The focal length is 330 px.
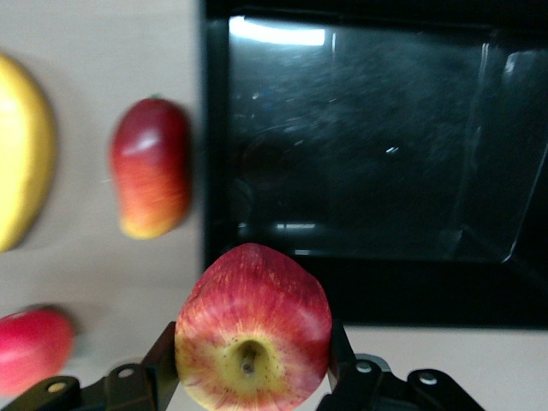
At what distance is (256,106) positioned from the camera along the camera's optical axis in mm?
289

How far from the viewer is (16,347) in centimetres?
30.1

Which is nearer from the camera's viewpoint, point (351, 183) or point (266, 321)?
point (266, 321)

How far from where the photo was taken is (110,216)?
0.322m

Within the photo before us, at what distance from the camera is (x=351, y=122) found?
0.297 m

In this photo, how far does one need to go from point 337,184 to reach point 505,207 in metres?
0.174

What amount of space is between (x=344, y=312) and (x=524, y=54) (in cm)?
26.7

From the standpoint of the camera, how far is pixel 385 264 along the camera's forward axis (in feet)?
1.096

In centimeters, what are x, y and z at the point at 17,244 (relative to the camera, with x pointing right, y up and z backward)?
(-25.9, -3.5, -32.8)

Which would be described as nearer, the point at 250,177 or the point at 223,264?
the point at 223,264

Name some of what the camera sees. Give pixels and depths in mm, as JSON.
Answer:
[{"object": "plain red fruit", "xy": [30, 346], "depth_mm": 306}, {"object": "box", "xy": [377, 153], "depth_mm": 308}, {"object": "banana", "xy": [21, 153], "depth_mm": 264}, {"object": "apple", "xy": [253, 330], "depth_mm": 126}]

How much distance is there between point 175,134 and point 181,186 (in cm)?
4.2

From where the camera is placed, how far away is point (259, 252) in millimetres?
156

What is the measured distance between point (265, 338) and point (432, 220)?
26.4 cm

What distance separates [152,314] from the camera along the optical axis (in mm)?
361

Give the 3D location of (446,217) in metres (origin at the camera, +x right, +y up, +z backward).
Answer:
(0.170, -0.008, -0.331)

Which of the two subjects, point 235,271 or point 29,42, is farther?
point 29,42

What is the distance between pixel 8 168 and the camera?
0.876ft
